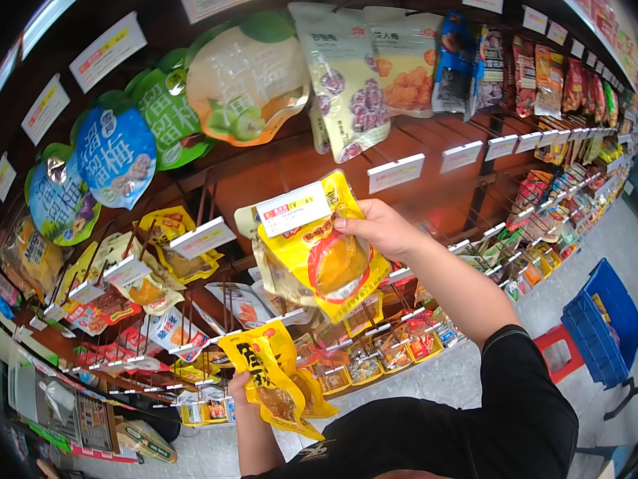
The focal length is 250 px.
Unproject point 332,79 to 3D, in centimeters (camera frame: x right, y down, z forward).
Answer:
(1.5, -20.6, 27.0)

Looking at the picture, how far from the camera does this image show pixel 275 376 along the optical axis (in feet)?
1.03

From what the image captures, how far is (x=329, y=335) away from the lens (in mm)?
861

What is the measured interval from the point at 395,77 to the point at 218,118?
337mm

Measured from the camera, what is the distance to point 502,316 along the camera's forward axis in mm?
280

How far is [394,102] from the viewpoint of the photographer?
1.393ft

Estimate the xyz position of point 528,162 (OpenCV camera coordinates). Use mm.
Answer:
(852, -326, 701)

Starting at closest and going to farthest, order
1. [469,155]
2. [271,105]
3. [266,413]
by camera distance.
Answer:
[271,105], [469,155], [266,413]

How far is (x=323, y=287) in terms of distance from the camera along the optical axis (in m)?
0.34

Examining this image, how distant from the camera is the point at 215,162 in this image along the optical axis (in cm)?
43.1

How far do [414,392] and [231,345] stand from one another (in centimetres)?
132.2

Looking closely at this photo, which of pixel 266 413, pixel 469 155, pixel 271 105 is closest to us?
pixel 271 105

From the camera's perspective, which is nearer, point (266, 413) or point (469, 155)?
point (469, 155)

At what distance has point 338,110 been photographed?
0.959 ft

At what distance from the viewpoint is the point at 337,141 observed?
31.1cm

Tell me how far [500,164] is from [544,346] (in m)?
1.58

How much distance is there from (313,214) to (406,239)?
0.437 ft

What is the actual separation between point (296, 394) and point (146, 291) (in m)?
0.40

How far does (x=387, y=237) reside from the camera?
1.060 ft

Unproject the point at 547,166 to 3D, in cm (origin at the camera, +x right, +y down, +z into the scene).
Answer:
(106.9, -35.6, 74.0)

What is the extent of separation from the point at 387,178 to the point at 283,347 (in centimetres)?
29.5

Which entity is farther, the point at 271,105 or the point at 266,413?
the point at 266,413
